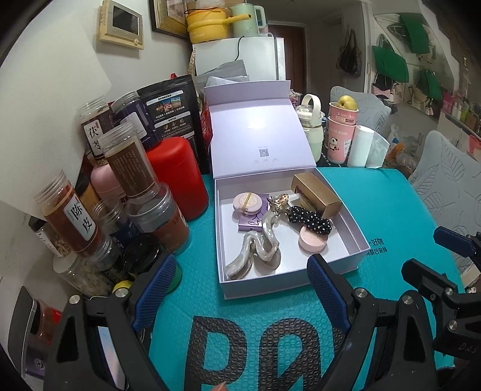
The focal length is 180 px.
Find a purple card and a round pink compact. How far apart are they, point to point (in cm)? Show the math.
Purple card: pixel (248, 223), depth ≈ 32.9 cm
Round pink compact: pixel (313, 242), depth ≈ 27.9 cm
Difference across the image ≈ 10.8 cm
Depth difference = 32.9 - 27.9 = 5.0 cm
Distance = √(difference across the image² + depth difference²) = √(10.8² + 5.0²) = 11.9 cm
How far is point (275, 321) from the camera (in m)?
0.21
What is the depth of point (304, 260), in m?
0.28
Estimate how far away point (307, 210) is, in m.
0.31
